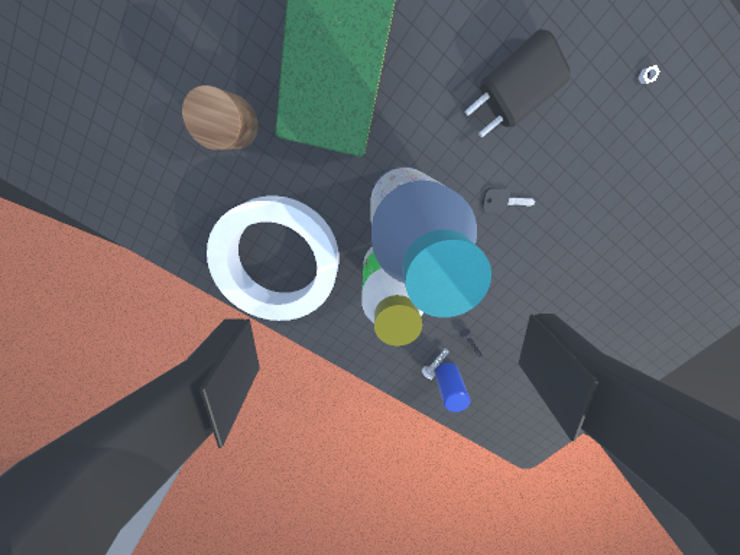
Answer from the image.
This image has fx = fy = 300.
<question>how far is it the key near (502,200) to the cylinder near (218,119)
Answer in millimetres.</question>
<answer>The distance is about 223 millimetres.</answer>
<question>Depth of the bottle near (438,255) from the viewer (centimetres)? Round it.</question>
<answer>The bottle near (438,255) sits about 10 centimetres away.</answer>
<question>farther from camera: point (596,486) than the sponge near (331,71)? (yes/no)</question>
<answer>yes</answer>
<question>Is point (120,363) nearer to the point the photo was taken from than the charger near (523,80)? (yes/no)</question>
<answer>no</answer>
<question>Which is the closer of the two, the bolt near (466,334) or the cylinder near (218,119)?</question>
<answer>Looks like the cylinder.</answer>
